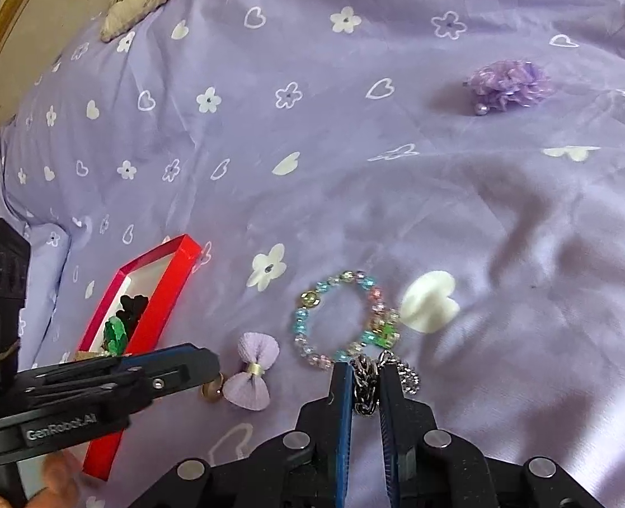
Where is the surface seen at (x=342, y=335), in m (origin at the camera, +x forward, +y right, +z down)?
(0.192, 0.017, 0.047)

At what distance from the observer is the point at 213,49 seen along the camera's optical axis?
47.2 cm

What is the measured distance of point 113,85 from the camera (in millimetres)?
509

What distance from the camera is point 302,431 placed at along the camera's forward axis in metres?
0.082

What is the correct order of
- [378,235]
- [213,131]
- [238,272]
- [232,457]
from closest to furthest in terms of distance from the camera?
[232,457]
[378,235]
[238,272]
[213,131]

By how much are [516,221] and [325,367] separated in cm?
13.6

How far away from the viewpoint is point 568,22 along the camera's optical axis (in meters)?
0.269

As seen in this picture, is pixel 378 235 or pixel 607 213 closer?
pixel 607 213

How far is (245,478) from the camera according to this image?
0.061 meters

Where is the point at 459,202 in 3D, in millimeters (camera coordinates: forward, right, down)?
(202, 91, -34)

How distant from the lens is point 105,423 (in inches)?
4.13

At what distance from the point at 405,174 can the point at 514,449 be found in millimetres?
203

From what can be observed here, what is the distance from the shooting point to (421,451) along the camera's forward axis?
0.222 ft

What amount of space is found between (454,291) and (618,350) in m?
0.091

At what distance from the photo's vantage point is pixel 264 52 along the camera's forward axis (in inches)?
18.08

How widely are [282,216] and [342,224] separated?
0.256 feet

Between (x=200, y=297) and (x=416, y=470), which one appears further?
(x=200, y=297)

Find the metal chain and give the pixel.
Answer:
(367,381)
